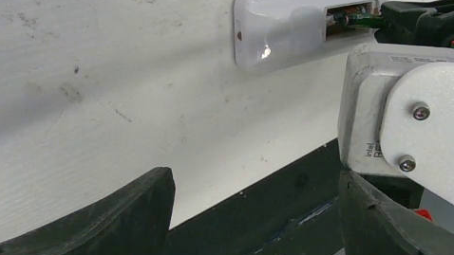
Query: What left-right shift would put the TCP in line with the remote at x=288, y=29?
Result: right: 1.5 cm
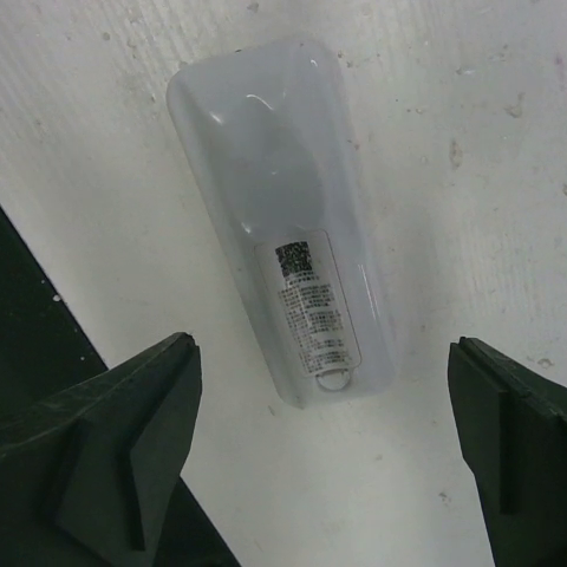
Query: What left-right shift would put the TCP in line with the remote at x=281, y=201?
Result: left: 1.3 cm
